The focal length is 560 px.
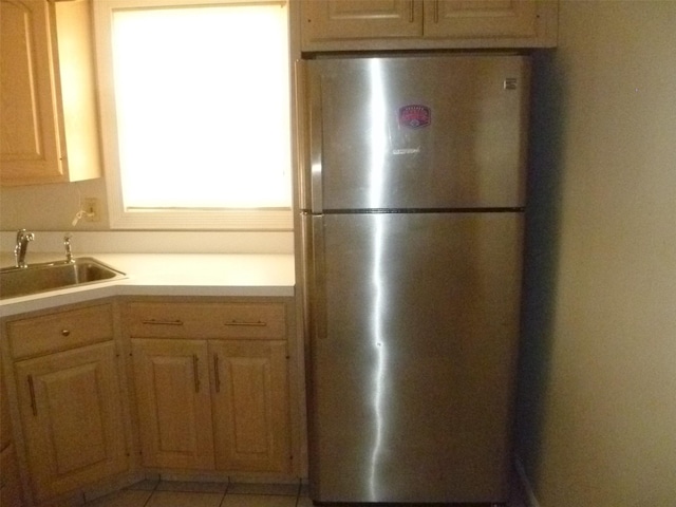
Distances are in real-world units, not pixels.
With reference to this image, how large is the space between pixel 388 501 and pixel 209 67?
189 cm

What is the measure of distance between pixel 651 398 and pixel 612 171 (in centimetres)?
56

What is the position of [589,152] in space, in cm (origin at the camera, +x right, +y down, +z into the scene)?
(70, -28, 156)

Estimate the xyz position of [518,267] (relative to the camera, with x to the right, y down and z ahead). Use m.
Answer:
(0.58, 0.05, 1.81)

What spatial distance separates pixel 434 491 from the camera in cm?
200

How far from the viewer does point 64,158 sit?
222 cm

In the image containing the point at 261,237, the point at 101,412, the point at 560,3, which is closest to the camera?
the point at 560,3

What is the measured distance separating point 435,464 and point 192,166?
1611 mm

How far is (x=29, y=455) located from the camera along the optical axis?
1950 millimetres

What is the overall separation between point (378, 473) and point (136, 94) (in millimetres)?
1876

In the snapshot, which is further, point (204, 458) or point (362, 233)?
point (204, 458)

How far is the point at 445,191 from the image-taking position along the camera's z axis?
175cm

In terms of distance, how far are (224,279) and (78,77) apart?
3.51 feet

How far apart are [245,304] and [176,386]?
0.41 m

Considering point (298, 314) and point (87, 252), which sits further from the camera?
point (87, 252)

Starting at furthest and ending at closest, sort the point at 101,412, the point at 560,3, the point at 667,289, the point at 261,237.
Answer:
the point at 261,237 → the point at 101,412 → the point at 560,3 → the point at 667,289

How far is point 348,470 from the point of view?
78.2 inches

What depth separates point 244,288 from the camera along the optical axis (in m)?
1.98

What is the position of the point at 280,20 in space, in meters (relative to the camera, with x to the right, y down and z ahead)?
(-0.24, -0.98, 2.37)

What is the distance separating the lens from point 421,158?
5.69 ft

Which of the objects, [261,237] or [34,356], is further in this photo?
[261,237]

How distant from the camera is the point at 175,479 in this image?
7.48ft

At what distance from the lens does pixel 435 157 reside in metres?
1.73
